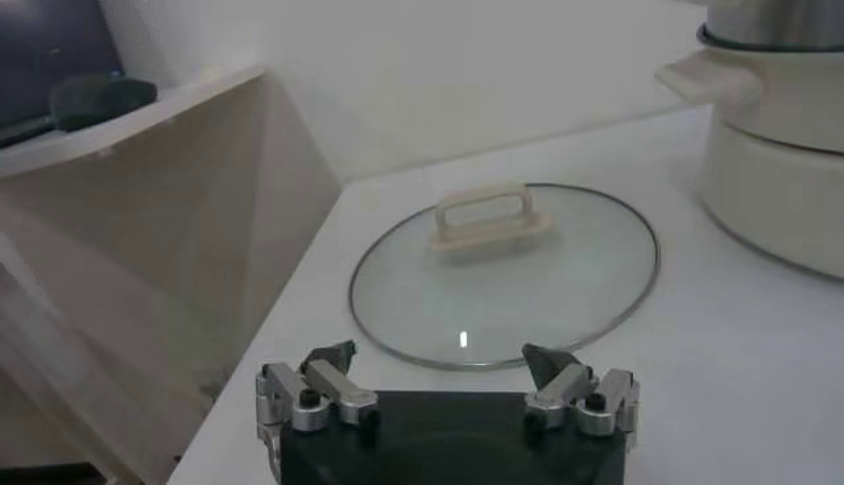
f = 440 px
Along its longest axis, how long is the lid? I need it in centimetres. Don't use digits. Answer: twenty-seven centimetres
